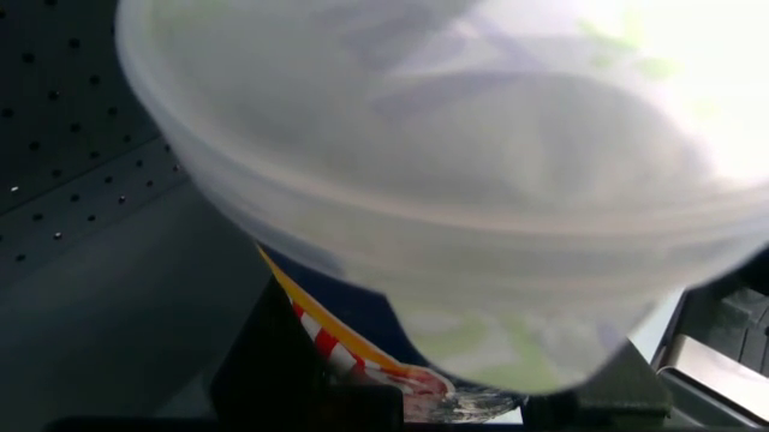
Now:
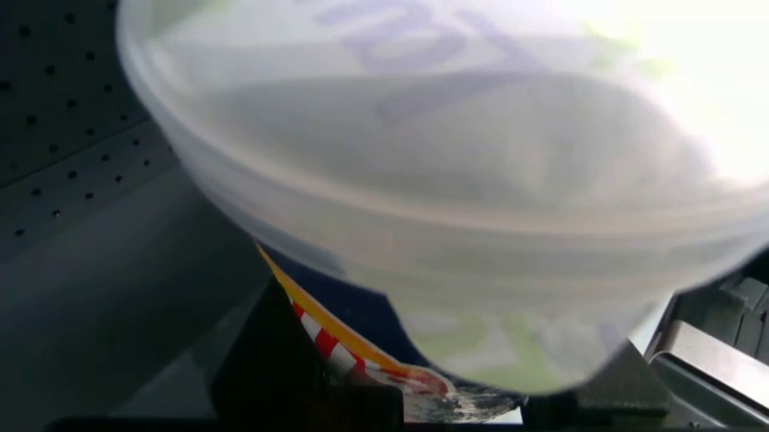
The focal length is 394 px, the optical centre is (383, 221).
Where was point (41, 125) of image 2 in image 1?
[44, 150]
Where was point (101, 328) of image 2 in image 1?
[104, 354]
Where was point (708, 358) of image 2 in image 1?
[711, 372]
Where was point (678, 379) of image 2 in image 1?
[683, 395]
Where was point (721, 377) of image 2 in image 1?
[724, 392]
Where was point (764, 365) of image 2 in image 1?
[767, 379]
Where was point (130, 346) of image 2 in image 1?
[134, 373]
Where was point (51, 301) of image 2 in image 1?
[53, 328]
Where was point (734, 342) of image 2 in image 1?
[739, 357]
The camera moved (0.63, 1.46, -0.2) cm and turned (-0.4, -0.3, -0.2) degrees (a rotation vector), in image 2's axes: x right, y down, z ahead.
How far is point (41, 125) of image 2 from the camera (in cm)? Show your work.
In image 1: (44, 150)
Lens distortion: small
Without the rotation = (44, 150) rotated by (0.4, 0.3, 0.2) degrees = (47, 146)
Shift in y = 146 - 125 = 21 px
Pixels from centre = 146 - 221 = -75 px
Depth = (focal length * move down - pixels from centre * move ahead) / shift = (394 * 1.46 - (-75) * (-0.2)) / 21 = (575.24 - 15) / 21 = 560.24 / 21 = 26.7 cm
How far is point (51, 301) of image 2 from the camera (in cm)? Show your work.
In image 1: (53, 328)
Lens distortion: small
Without the rotation = (53, 328) rotated by (0.4, 0.3, 0.2) degrees = (57, 323)
Shift in y = 323 - 301 = 22 px
Pixels from centre = 323 - 221 = 102 px
Depth = (focal length * move down - pixels from centre * move ahead) / shift = (394 * 1.46 - 102 * (-0.2)) / 22 = (575.24 - (-20.4)) / 22 = 595.64 / 22 = 27.1 cm
